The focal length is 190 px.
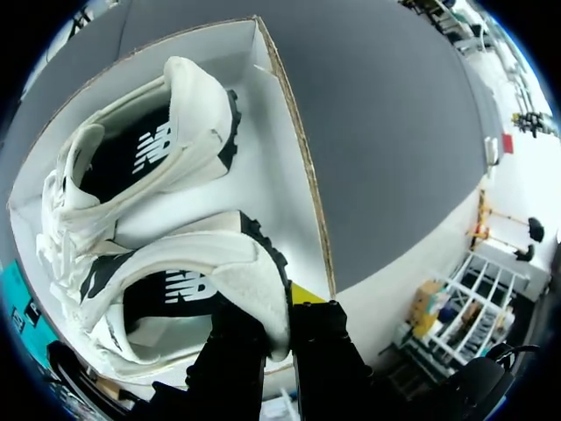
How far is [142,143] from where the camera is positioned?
0.383 feet

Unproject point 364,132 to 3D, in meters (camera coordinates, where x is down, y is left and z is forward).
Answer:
(-0.113, -0.114, 0.218)

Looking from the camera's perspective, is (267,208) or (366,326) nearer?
(267,208)

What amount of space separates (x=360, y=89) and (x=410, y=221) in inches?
9.64

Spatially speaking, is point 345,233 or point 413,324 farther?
point 413,324

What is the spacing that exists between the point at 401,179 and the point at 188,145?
0.998 feet

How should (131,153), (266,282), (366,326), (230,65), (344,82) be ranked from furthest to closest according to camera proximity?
1. (366,326)
2. (344,82)
3. (230,65)
4. (131,153)
5. (266,282)

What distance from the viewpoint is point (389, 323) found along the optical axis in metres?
1.806

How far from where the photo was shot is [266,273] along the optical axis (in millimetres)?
85

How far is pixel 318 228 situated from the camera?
113mm

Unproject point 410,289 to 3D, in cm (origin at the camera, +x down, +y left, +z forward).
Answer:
(92.1, -160.2, 174.6)

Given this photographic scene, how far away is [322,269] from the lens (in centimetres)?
12.5

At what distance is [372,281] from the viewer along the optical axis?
4.836 ft

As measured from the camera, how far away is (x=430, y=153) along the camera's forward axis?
27.1 cm

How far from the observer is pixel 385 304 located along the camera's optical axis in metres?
1.636

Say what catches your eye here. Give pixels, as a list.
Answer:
- shoe (202, 288)

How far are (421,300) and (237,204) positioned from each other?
8.661ft

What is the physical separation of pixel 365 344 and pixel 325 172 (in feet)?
8.361
